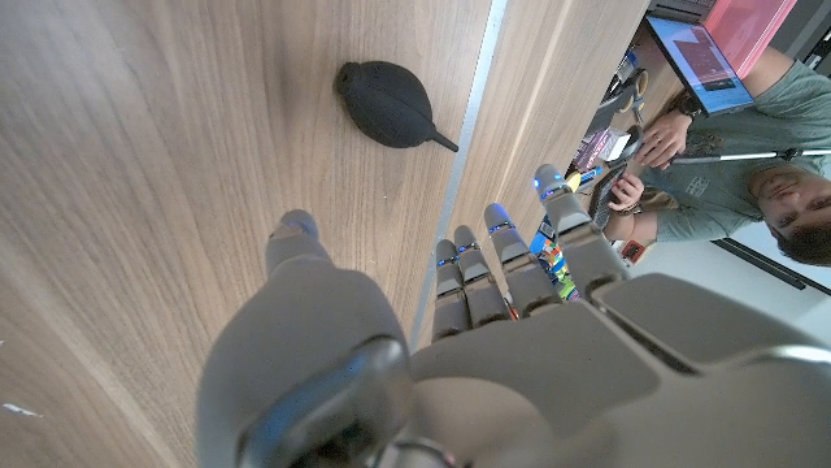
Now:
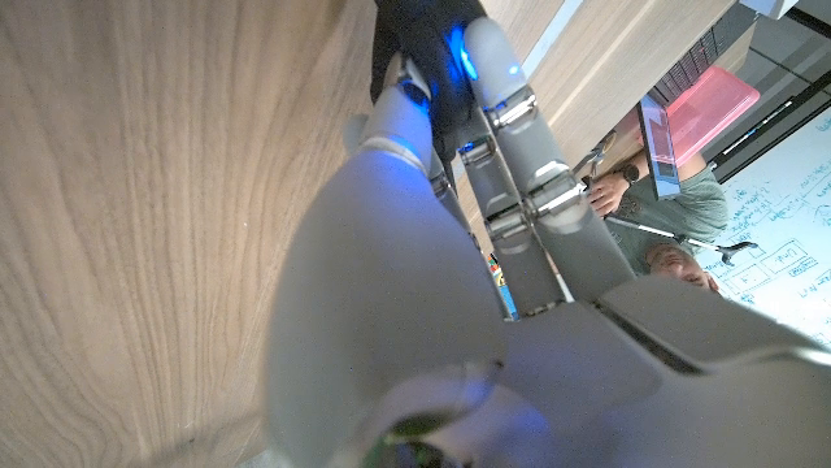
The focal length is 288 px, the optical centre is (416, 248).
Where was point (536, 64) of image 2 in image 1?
[495, 42]
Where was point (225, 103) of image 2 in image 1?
[272, 152]
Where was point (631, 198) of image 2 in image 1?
[705, 132]
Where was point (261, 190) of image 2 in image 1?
[309, 208]
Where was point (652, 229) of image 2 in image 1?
[742, 156]
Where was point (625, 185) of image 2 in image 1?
[685, 120]
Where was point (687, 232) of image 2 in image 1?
[797, 144]
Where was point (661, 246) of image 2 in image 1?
[763, 174]
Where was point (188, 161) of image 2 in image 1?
[260, 198]
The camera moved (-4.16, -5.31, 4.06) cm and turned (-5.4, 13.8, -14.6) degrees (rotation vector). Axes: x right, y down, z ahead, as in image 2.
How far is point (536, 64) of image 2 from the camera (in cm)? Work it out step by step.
Match in image 1: (495, 42)
Lens distortion: small, but non-square pixels can throw off triangulation
Estimated depth ≈ 23.3 cm
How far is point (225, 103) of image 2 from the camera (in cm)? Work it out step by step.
Match in image 1: (272, 152)
Lens distortion: small, but non-square pixels can throw off triangulation
Estimated depth ≈ 14.0 cm
